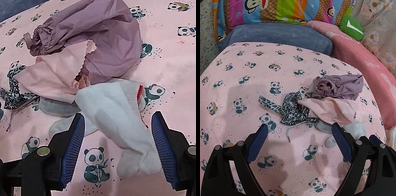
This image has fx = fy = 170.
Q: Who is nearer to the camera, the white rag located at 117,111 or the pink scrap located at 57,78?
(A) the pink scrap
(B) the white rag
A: (B) the white rag
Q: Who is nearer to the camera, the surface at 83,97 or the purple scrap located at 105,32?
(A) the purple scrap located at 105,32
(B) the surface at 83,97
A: (B) the surface at 83,97
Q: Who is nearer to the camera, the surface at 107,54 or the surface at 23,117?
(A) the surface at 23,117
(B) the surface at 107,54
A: (B) the surface at 107,54
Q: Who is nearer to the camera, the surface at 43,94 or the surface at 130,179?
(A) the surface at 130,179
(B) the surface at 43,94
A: (A) the surface at 130,179
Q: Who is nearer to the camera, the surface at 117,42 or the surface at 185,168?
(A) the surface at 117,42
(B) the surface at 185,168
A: (B) the surface at 185,168
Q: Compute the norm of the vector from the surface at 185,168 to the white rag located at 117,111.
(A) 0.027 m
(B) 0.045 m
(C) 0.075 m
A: (C) 0.075 m
